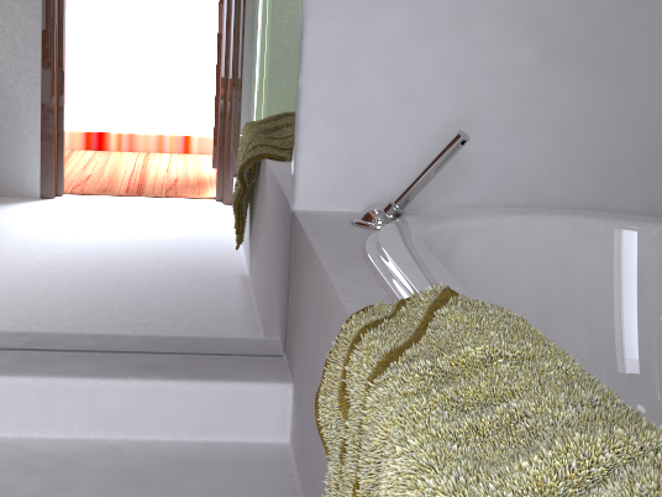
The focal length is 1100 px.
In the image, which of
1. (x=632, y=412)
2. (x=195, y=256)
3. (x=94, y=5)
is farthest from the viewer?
(x=195, y=256)

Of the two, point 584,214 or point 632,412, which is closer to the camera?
point 632,412

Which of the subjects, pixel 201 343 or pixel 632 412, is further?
pixel 201 343

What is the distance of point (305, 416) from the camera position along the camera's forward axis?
2029 millimetres

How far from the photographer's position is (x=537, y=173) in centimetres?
240

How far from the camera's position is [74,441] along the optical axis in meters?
2.18

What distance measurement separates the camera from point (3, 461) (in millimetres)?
2064

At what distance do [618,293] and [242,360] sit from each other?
2.58ft

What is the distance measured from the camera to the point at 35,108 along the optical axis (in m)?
2.20

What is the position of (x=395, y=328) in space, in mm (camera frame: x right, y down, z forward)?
(82, 102, 1424)

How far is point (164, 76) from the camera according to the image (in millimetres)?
2223

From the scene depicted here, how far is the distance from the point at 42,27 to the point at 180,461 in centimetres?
91

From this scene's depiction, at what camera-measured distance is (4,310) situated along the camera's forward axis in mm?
2288

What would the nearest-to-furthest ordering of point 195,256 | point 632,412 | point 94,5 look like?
point 632,412 < point 94,5 < point 195,256

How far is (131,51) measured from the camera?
7.23 ft

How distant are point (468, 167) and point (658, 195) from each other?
43 cm

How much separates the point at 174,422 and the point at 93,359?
0.23 metres

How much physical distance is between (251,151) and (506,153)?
55cm

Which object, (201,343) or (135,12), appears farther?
(201,343)

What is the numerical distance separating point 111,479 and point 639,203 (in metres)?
1.27

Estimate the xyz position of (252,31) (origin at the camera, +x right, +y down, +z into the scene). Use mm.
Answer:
(-161, -444, 2227)

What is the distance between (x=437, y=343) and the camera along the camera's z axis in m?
1.32

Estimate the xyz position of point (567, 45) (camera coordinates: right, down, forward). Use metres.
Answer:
(0.50, -0.43, 2.34)
